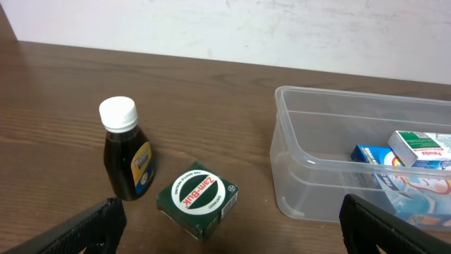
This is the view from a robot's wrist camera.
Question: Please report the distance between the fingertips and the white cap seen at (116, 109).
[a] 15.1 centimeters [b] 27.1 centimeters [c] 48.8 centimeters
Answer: a

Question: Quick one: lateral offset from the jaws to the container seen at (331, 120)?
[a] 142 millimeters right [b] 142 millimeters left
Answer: a

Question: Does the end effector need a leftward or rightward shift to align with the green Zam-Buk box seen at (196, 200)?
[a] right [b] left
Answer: b

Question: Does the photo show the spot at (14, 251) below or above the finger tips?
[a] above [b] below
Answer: b

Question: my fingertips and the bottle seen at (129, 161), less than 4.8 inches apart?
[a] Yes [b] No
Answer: b

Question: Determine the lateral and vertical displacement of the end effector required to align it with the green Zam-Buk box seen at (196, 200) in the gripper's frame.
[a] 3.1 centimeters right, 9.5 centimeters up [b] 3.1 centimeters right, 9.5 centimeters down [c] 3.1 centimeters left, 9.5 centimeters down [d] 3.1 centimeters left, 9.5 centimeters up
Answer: c

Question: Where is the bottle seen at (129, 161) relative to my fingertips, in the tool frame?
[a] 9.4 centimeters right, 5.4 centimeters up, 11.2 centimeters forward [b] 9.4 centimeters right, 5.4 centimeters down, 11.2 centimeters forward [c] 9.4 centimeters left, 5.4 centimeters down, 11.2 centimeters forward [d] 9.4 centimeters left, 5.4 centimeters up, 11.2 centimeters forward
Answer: c

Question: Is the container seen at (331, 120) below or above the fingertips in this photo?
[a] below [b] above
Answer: b

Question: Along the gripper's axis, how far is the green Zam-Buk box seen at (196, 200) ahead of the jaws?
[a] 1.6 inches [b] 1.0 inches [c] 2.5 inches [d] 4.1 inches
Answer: d

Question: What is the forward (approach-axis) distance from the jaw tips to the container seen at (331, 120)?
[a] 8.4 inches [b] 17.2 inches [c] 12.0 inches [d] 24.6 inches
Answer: a

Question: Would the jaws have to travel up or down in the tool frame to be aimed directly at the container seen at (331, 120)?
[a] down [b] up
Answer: a

